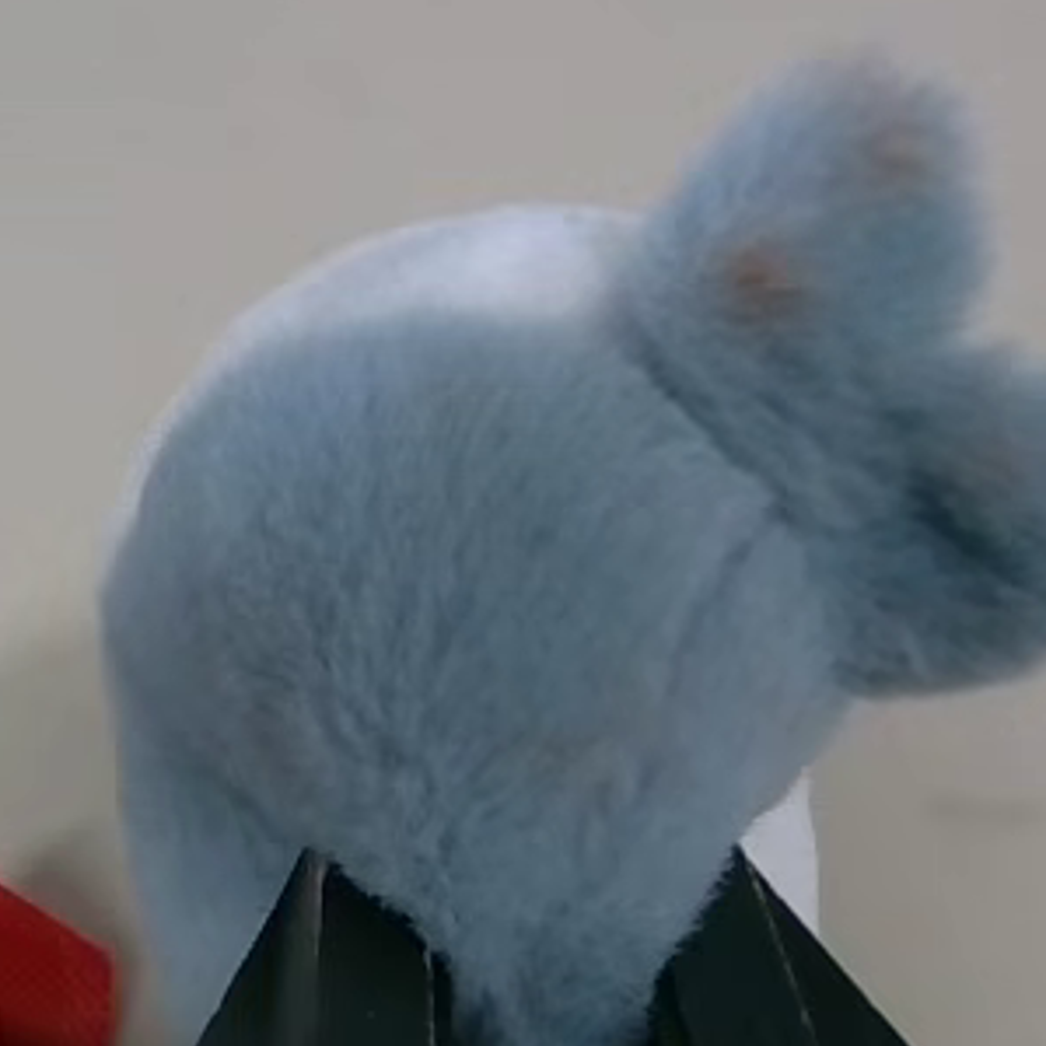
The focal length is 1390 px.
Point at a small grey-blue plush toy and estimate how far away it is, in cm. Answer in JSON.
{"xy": [585, 606], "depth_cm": 6.9}
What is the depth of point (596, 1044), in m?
0.069
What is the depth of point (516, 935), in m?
0.069
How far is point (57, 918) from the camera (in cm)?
16.9
